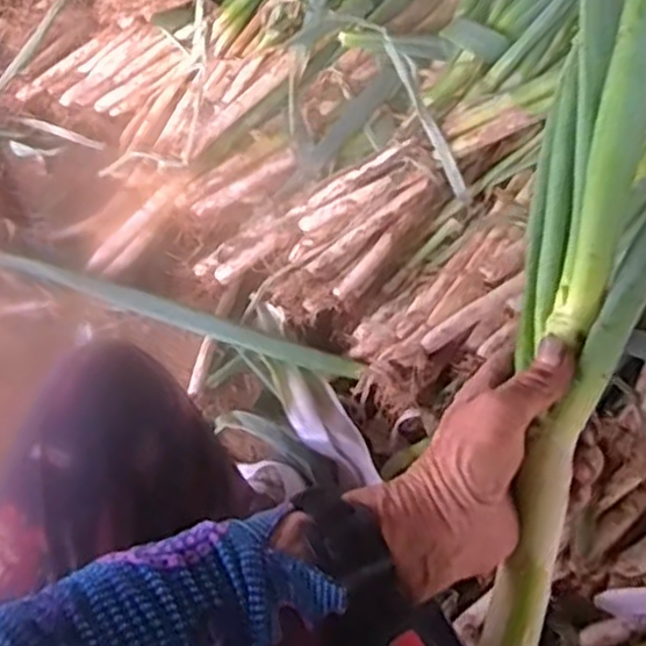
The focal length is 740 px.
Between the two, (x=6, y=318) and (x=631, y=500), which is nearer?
(x=631, y=500)

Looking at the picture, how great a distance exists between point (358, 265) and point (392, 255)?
0.083 m

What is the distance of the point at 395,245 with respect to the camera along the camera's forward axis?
3.418 feet

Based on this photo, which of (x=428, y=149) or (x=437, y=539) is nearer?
(x=437, y=539)

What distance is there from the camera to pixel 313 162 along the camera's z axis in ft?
3.335

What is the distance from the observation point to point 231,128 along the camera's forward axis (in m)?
1.018

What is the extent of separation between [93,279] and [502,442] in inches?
28.93

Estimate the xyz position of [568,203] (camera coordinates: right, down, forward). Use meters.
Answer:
(0.144, -0.074, 0.464)

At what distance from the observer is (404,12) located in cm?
104.8

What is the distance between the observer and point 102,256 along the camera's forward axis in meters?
1.009

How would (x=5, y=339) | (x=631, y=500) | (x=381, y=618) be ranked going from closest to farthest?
(x=381, y=618)
(x=631, y=500)
(x=5, y=339)

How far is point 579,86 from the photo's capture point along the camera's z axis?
45.4 centimetres

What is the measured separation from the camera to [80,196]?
3.627 ft

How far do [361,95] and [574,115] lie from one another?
0.590 metres

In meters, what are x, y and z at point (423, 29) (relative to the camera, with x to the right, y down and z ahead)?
(0.146, -0.426, 1.046)

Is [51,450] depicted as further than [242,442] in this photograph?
No

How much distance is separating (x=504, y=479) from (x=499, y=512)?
1.8 cm

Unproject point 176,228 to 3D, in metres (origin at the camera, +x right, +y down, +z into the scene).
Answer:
(-0.211, -0.136, 1.032)

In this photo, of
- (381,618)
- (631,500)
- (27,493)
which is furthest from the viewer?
(631,500)

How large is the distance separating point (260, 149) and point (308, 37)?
0.570ft

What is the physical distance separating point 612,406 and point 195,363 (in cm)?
48.1

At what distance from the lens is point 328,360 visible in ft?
3.233

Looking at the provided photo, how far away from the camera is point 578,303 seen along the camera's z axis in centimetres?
44.8
